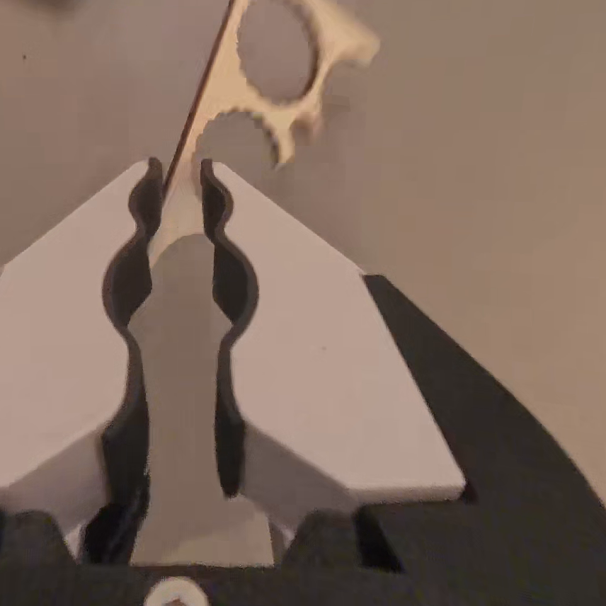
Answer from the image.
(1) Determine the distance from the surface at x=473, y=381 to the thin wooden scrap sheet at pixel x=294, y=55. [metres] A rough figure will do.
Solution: 0.15 metres.
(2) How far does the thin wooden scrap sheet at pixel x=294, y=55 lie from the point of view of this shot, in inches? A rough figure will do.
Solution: 8 inches.
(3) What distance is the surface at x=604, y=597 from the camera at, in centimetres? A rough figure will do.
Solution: 7 centimetres.
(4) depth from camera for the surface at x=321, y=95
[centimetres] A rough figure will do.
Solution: 20 centimetres.
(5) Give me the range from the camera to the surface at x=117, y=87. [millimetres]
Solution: 182 millimetres.
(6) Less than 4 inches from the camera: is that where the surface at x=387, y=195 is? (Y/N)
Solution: N.
